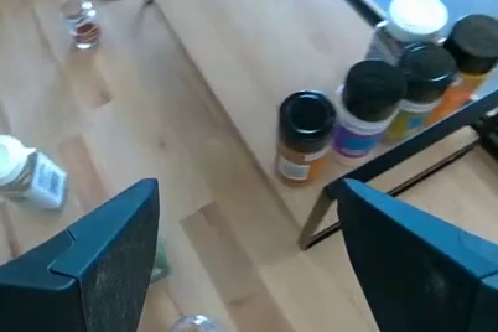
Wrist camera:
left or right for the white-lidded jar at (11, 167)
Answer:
left
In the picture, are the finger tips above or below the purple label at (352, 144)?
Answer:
below
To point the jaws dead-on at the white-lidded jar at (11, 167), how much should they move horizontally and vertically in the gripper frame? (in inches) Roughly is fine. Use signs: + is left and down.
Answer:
8, 4
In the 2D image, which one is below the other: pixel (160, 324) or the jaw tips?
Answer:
pixel (160, 324)
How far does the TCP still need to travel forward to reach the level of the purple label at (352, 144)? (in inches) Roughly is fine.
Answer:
9
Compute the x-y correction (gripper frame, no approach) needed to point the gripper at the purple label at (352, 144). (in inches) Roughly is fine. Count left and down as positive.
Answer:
-4, 3
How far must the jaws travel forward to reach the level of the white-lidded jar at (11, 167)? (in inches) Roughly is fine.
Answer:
9
